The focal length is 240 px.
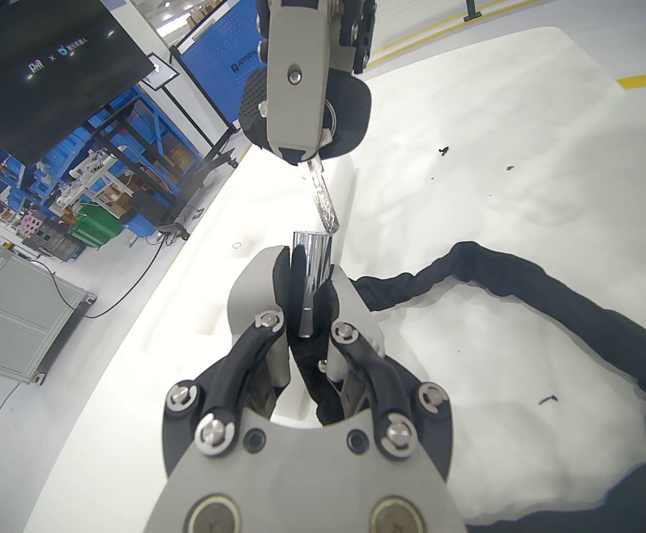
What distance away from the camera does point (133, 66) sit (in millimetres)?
1902

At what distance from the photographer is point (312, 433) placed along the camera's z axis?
0.198 ft

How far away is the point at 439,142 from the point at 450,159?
1.62 inches

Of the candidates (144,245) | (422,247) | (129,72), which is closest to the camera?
(422,247)

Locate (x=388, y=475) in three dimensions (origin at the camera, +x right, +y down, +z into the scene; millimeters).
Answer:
(18, 46, 52)

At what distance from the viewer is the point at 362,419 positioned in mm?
64

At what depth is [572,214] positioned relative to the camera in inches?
6.65

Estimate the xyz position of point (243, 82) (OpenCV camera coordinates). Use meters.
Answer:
(-0.804, -2.294, 2.833)

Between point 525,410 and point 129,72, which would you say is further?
point 129,72

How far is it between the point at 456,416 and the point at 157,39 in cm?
408.8

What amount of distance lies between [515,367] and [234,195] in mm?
377

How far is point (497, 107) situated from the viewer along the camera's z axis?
27.2cm

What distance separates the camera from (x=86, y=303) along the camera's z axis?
96.82 inches

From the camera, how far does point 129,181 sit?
7.306ft

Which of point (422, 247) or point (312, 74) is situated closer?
point (312, 74)

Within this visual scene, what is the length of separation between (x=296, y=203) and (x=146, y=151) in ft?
9.02

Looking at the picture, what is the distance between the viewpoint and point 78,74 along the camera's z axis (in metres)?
1.60
